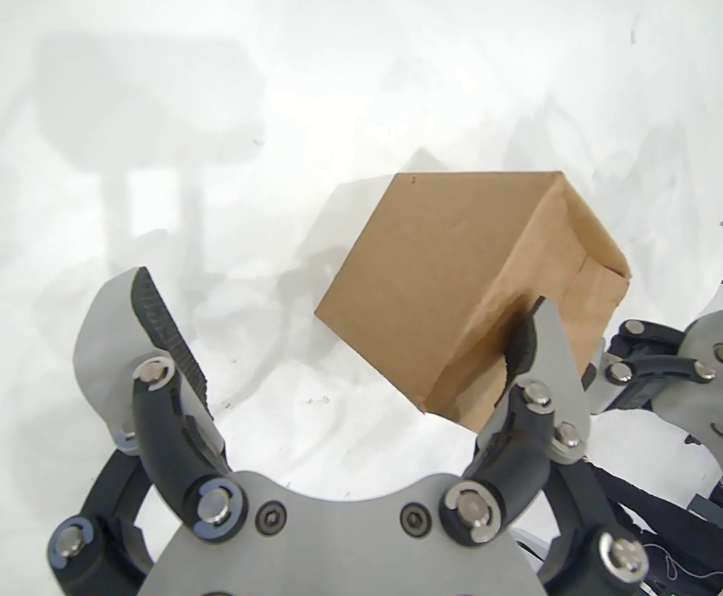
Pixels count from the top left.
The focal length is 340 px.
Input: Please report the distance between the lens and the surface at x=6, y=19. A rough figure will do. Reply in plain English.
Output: The distance from the camera to the surface at x=6, y=19 is 8cm.
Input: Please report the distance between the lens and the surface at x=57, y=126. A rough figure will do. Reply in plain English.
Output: The distance from the camera to the surface at x=57, y=126 is 10cm.
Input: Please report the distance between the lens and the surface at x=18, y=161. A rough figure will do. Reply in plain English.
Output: The distance from the camera to the surface at x=18, y=161 is 9cm.
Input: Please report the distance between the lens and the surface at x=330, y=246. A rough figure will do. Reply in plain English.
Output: The distance from the camera to the surface at x=330, y=246 is 16cm.
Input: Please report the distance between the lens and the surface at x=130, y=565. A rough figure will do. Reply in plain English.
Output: The distance from the camera to the surface at x=130, y=565 is 6cm.
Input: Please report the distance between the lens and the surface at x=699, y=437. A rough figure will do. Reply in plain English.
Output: The distance from the camera to the surface at x=699, y=437 is 15cm.
